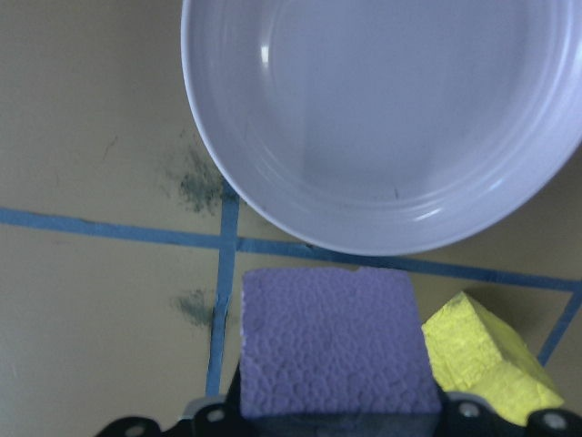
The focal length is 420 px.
Point to the lavender plate, then give the depth in inches. If something is missing from the image, reply 'none'.
Answer:
(382, 109), 8.9 in
how far away is the spot at (44, 245) from the camera in this shot
I need it in inches.
Answer:
10.4 in
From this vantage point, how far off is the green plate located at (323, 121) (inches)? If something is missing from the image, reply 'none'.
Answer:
none
